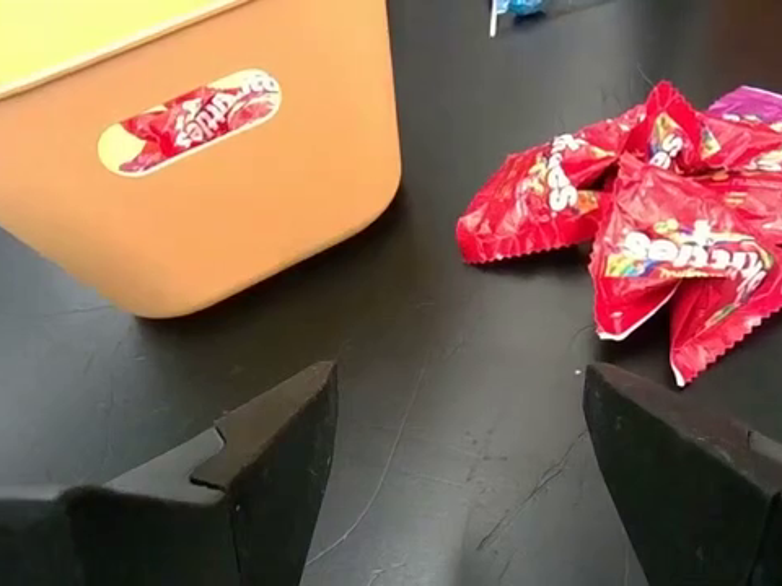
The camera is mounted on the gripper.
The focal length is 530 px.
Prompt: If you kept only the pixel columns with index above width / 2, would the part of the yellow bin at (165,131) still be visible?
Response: No

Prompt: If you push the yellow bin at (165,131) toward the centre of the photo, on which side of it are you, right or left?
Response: Left

